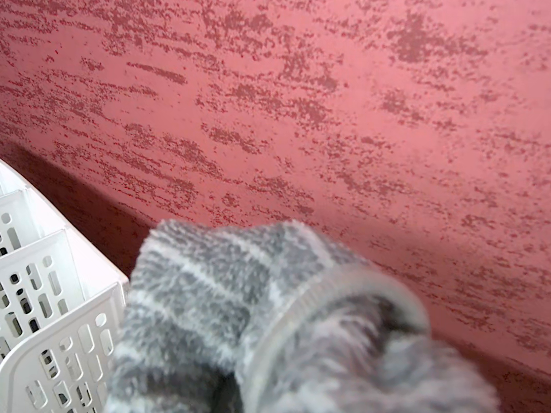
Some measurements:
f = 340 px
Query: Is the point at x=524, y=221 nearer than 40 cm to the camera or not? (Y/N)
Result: Y.
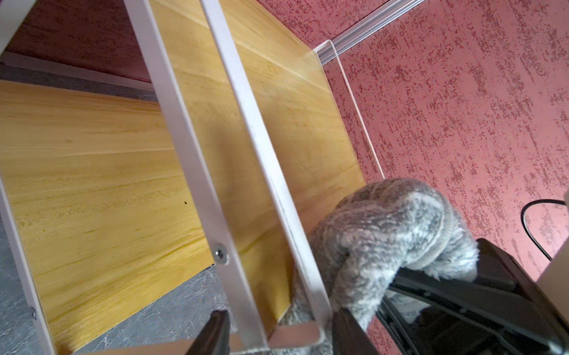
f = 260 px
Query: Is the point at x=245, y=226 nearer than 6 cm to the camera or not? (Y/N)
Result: N.
